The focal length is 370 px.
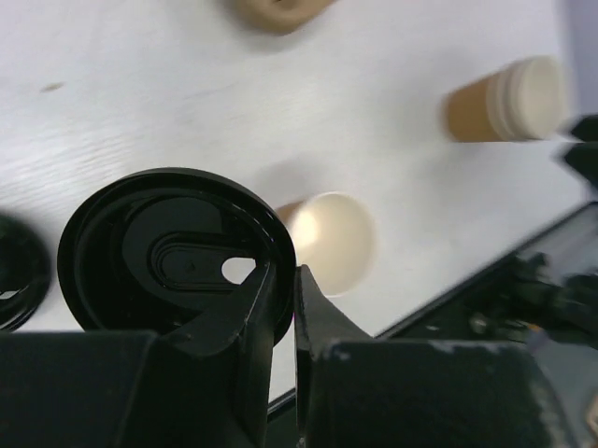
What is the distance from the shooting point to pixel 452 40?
0.474 metres

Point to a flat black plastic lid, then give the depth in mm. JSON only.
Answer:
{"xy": [172, 251], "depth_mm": 151}

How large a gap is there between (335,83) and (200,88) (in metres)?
0.148

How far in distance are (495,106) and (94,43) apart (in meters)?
0.378

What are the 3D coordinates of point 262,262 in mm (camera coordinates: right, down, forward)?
(-13, 13, 142)

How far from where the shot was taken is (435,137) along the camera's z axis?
0.472m

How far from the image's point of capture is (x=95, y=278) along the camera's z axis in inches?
5.74

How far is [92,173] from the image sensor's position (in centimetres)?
29.8

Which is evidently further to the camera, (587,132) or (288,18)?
(288,18)

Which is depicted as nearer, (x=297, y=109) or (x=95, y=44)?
(x=95, y=44)

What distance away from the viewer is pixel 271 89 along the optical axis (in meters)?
0.364

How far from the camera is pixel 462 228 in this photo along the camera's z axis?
508 mm

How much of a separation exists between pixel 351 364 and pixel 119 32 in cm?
35.3

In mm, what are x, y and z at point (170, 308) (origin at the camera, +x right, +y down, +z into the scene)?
(-56, 35, 162)

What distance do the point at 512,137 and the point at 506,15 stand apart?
257 millimetres

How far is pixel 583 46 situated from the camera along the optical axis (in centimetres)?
60.1

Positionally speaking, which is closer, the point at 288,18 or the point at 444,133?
the point at 288,18

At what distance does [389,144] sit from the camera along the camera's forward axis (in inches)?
17.20
